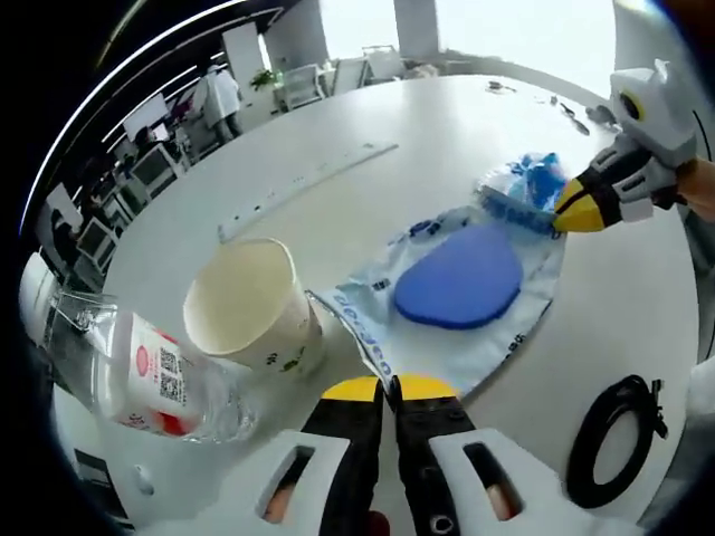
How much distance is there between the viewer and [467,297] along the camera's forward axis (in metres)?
0.15

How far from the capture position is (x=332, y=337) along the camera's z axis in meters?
0.17

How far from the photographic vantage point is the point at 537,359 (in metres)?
0.14

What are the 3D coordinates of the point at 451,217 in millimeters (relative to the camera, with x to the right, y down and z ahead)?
(65, -53, 206)

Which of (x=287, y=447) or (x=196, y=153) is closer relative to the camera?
(x=287, y=447)

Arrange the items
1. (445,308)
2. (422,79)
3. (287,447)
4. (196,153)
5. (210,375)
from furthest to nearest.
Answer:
1. (196,153)
2. (422,79)
3. (445,308)
4. (210,375)
5. (287,447)

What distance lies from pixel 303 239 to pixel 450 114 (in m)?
0.45

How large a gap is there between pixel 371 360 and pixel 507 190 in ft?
0.67

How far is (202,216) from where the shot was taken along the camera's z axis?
314 mm

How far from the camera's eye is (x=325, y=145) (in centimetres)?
37.9

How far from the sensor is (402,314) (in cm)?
15.5

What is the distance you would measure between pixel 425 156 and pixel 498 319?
0.26 meters

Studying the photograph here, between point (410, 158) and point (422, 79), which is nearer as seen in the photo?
point (410, 158)

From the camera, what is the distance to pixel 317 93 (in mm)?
2245

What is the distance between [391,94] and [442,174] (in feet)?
1.90

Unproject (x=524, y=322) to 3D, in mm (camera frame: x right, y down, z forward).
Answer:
(100, 33, 141)

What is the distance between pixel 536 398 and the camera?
0.392 feet

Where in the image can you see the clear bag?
[430,353]
